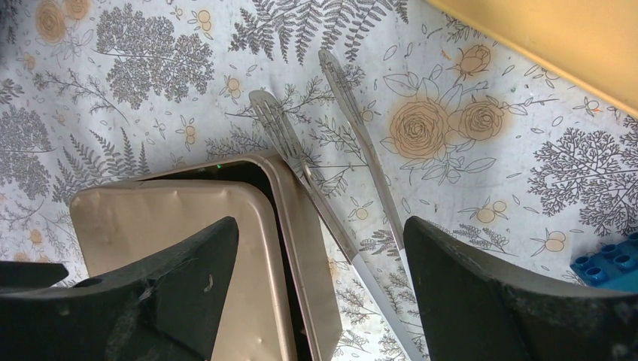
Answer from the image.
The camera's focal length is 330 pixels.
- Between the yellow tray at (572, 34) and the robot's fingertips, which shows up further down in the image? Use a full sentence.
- In the image, the robot's fingertips appear further down.
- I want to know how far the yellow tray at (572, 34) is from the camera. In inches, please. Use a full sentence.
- Measured from the camera, the yellow tray is 7.6 in away.
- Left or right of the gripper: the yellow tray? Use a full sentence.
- To reach the yellow tray, the hand has to go right.
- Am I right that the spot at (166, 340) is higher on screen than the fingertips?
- No.
